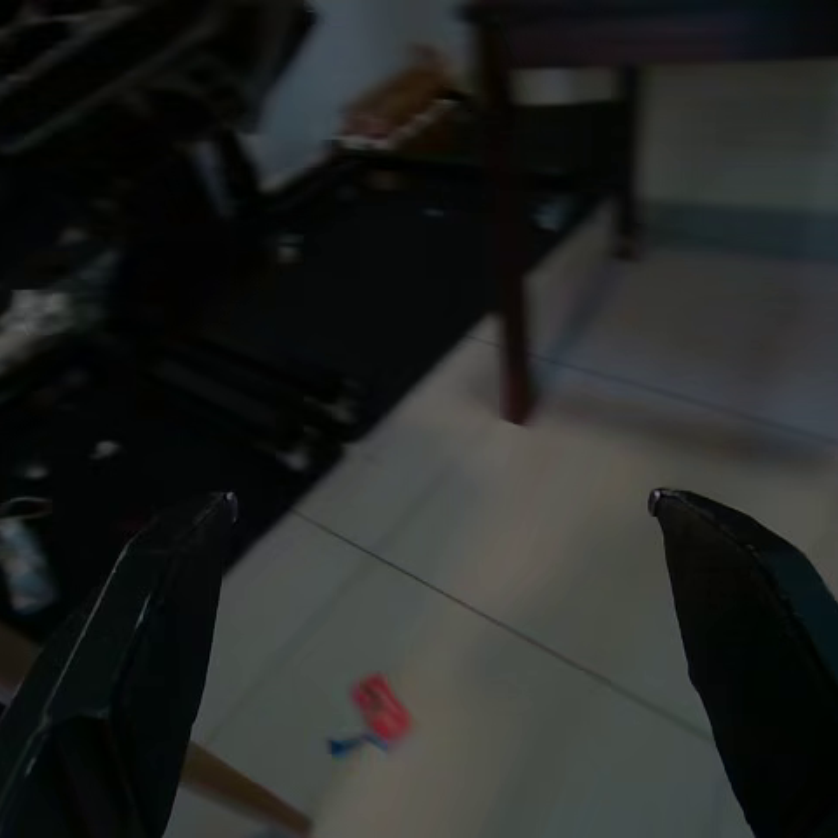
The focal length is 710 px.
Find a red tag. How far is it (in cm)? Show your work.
Pixel: (384, 716)
Endpoints: (361, 681), (400, 738)
Size in pixels = sqrt((400 - 361)**2 + (738 - 681)**2) = 69 px
True size ~ 8.4 cm
Distance = focal length * true size / size in pixels = 710 * 8.4 / 69 = 86.4 cm
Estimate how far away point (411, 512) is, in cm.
105.6
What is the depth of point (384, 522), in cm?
105.4
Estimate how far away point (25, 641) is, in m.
0.56
